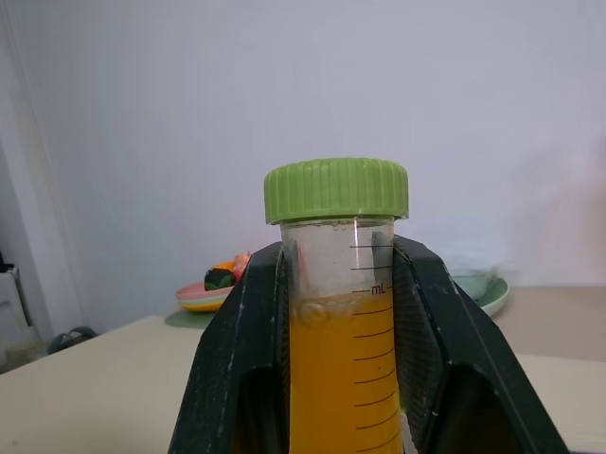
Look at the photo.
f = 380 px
Comparing how far point (250,270) and point (138,43) are from the camera, the nearer is point (250,270).
Of point (231,32) and point (265,302), the more remote from the camera is point (231,32).
Point (217,141) lies at roughly 32 in from the camera.
Point (418,326) sits 3 in from the camera.
Seen from the camera, point (185,159) lies at a depth of 34 in.
From point (265,302) to point (231,32) it is 31 in.
